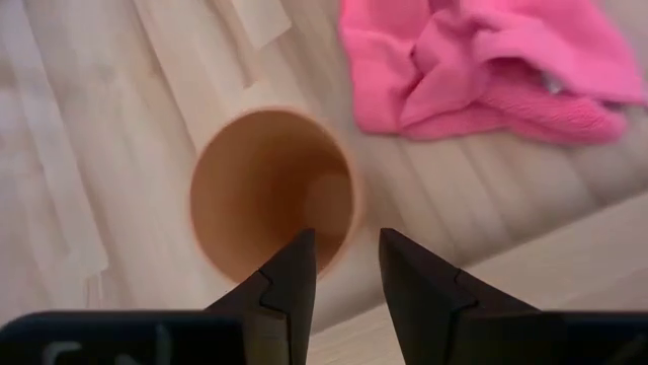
measured depth of the point at column 298, row 271:
74 millimeters
measured depth of the point at column 535, row 251:
185 millimeters
measured depth of the point at column 375, row 231:
253 millimeters
